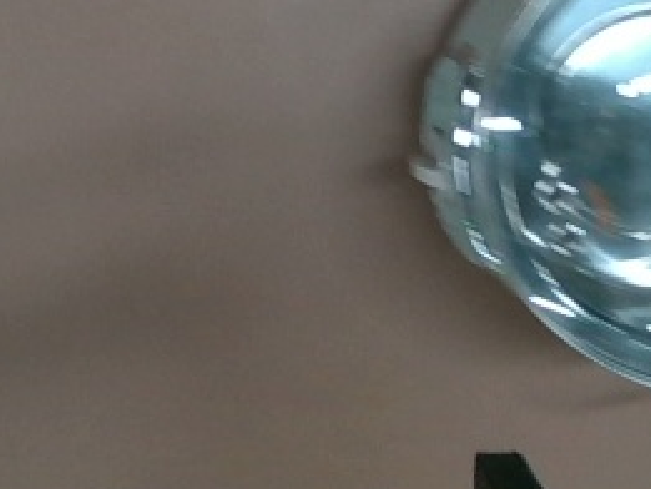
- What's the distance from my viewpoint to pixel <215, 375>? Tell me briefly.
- It's about 25 in away.
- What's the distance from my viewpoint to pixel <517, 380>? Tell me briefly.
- It's about 25 in away.
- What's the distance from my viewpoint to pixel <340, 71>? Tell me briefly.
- It's about 23 in away.
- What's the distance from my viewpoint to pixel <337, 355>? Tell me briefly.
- It's about 25 in away.
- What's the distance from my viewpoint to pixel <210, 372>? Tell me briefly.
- It's about 25 in away.
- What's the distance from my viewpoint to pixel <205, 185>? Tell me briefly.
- It's about 24 in away.
